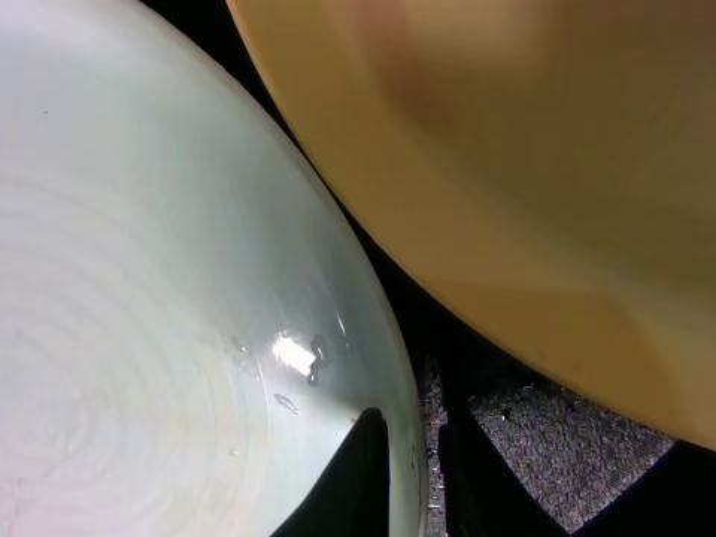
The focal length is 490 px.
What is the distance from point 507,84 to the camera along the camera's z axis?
76mm

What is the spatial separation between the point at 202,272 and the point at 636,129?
0.264 feet

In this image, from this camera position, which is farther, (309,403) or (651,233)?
(309,403)

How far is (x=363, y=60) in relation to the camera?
0.076 metres

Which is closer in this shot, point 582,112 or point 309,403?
point 582,112

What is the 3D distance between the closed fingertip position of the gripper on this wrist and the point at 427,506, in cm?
1.4

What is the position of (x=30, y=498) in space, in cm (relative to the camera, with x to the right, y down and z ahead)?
(-7.3, 5.2, 11.5)

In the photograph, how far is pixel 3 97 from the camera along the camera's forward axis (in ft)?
0.311

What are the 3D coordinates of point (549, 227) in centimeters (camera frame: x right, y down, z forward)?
(3.2, -0.7, 7.8)

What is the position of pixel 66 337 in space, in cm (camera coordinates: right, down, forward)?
(-6.0, 1.4, 10.5)

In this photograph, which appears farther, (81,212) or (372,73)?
(81,212)

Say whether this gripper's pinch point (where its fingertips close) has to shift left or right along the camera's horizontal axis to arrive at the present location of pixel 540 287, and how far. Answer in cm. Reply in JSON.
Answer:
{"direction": "right", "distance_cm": 2.0}

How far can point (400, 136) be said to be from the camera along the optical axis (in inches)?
3.06

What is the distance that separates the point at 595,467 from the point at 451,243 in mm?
55

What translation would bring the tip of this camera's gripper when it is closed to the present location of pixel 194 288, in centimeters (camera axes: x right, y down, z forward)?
(-4.0, -3.1, 0.2)

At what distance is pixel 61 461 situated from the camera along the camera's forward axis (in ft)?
0.369

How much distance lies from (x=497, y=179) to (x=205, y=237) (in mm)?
54

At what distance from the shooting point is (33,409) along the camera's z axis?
11.1cm

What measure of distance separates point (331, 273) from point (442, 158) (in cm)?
2.8

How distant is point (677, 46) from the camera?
69 millimetres

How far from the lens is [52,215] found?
99 millimetres

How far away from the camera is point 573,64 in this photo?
73 millimetres

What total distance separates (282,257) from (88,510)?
0.255 feet
